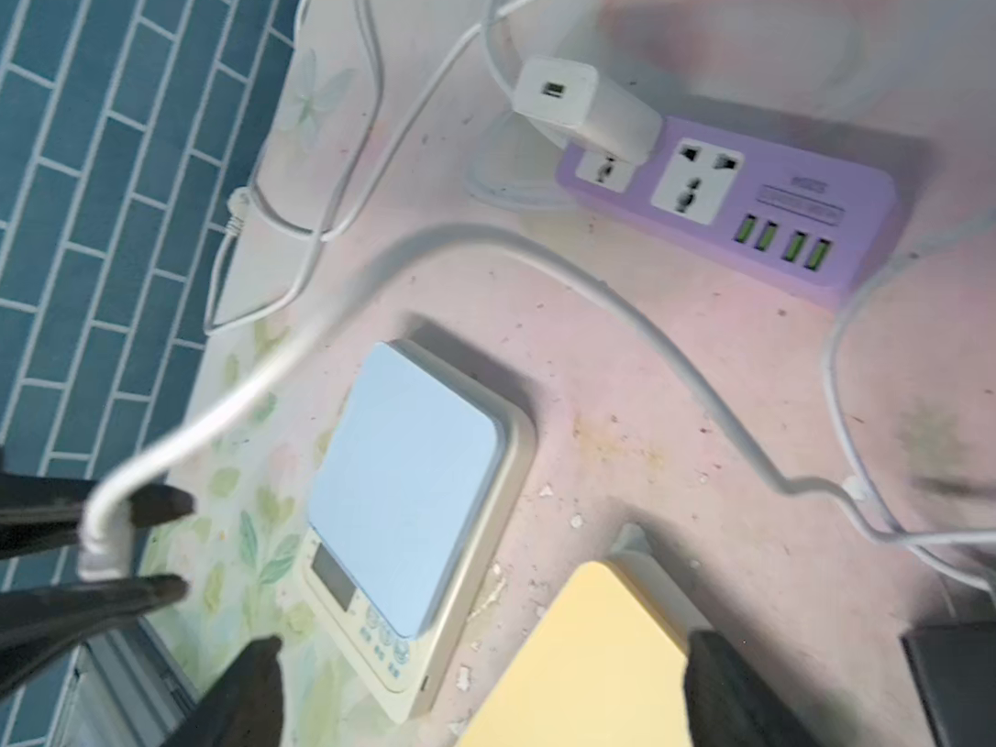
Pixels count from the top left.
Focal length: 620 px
If the purple power strip and the white plug were both pushed leftward across the camera's view, which of the white plug or the purple power strip would be in the lead? Format: JSON
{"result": "the white plug"}
Pushing it toward the image centre, which direction does the purple power strip go: left or right? Format: JSON
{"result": "left"}
